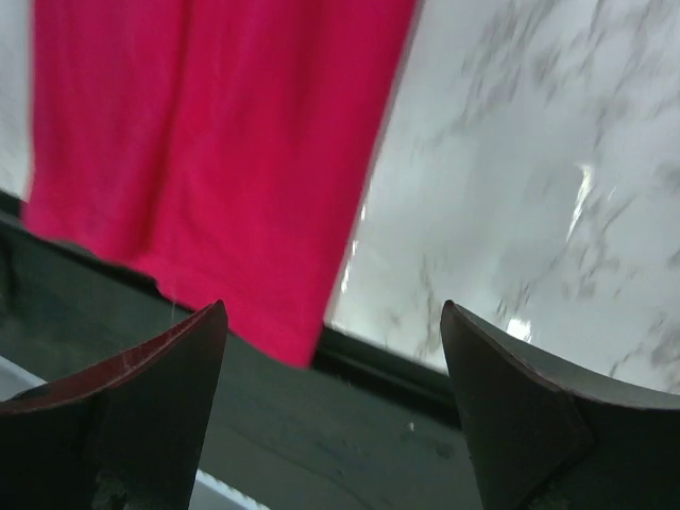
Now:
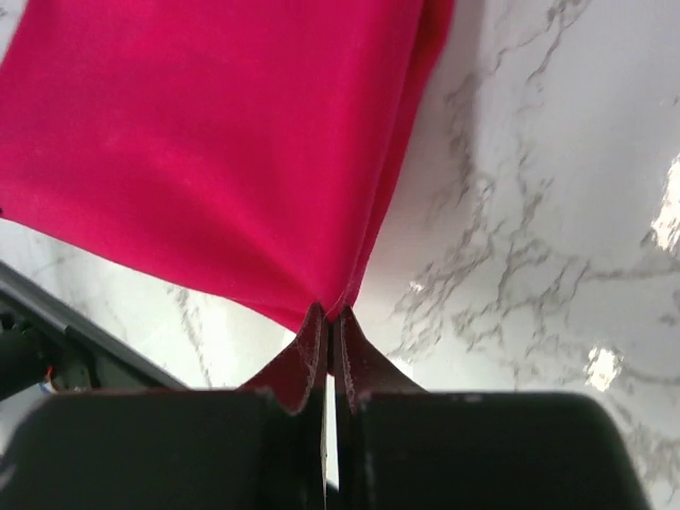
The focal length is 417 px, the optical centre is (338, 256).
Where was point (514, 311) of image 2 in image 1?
[610, 37]
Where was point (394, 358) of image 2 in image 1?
[453, 134]
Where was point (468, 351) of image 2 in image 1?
[547, 101]
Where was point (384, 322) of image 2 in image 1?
[446, 88]
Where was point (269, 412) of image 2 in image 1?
on the gripper
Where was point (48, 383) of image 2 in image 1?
out of view
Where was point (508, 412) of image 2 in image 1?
on the gripper
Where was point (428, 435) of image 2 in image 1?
on the gripper
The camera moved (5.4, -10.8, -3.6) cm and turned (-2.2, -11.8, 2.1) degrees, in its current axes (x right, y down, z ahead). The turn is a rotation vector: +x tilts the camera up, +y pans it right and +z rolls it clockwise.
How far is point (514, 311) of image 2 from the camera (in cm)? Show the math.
Same point in image 1: (610, 37)
Lens distortion: small
Without the rotation = (610, 37) rotated by (2.2, 11.8, -2.1) degrees = (752, -40)
Parallax in y = -40 - 311 = -351 px
Pixels from centre = -40 - 256 = -296 px
Depth = (focal length * move down - pixels from centre * move ahead) / parallax = (417 * (-10.8) - (-296) * (-3.6)) / (-351) = (-4503.6 - 1065.6) / (-351) = -5569.2 / (-351) = 15.9 cm
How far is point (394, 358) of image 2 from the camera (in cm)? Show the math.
Same point in image 1: (453, 134)
Lens distortion: small
Without the rotation = (453, 134) rotated by (2.2, 11.8, -2.1) degrees = (549, 99)
Parallax in y = 99 - 358 = -259 px
Pixels from centre = 99 - 256 = -157 px
Depth = (focal length * move down - pixels from centre * move ahead) / parallax = (417 * (-10.8) - (-157) * (-3.6)) / (-259) = (-4503.6 - 565.2) / (-259) = -5068.8 / (-259) = 19.6 cm
